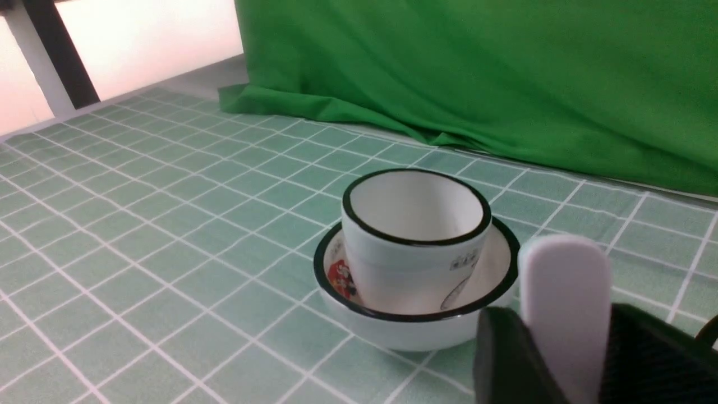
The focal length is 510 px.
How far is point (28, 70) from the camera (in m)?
1.413
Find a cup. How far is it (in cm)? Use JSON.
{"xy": [415, 212], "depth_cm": 29.8}
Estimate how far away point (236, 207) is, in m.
0.452
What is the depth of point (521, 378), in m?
0.089
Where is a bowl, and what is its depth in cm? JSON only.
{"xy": [412, 333], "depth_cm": 24.3}
